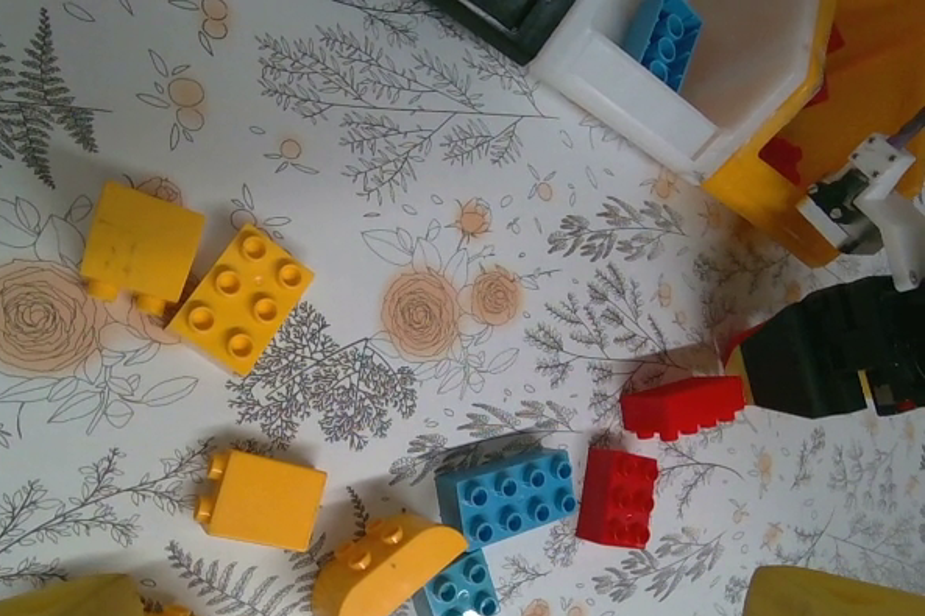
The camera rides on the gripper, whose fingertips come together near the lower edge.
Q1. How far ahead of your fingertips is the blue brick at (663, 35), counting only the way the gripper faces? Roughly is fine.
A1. Approx. 30 cm

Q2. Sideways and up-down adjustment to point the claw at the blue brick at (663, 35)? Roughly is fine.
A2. 12 cm right, 10 cm up

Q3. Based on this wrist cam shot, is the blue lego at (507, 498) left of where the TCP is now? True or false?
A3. False

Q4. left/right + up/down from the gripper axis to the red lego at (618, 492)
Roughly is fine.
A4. 9 cm right, 11 cm down

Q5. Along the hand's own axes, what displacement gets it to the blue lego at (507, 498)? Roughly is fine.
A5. 3 cm right, 9 cm down, 15 cm forward

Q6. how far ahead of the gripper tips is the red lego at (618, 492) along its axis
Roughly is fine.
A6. Approx. 18 cm

